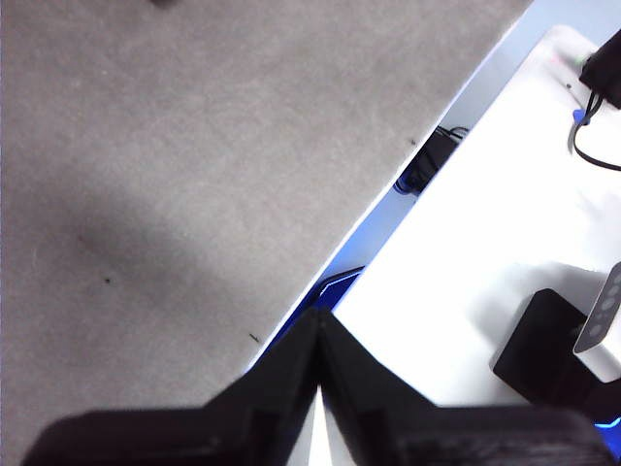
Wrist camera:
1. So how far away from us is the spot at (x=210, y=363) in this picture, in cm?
The spot at (x=210, y=363) sits about 30 cm away.
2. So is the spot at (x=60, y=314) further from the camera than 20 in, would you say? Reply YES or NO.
NO
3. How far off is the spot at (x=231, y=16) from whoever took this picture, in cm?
I'd estimate 39 cm.
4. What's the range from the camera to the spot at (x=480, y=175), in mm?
I'd say 393 mm.
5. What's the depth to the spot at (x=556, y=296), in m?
0.35 m from the camera.
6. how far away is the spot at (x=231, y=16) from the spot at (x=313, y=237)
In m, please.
It comes to 0.21 m.
